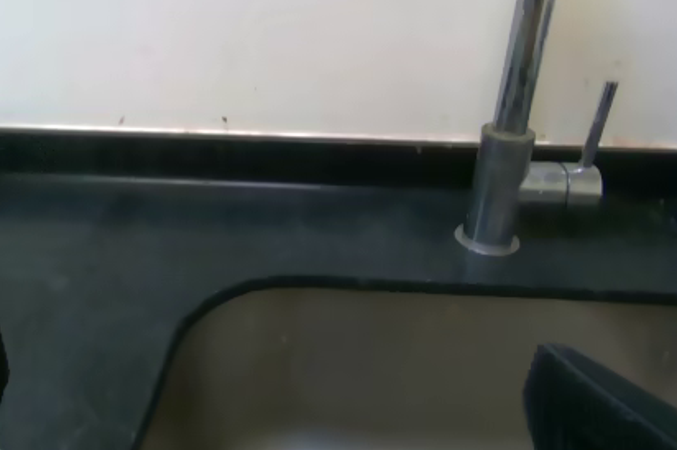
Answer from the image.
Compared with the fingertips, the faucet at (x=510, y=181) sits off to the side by 17.3 cm to the right.
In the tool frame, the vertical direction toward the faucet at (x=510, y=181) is down.
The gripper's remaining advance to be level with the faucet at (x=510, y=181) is 27.5 cm.
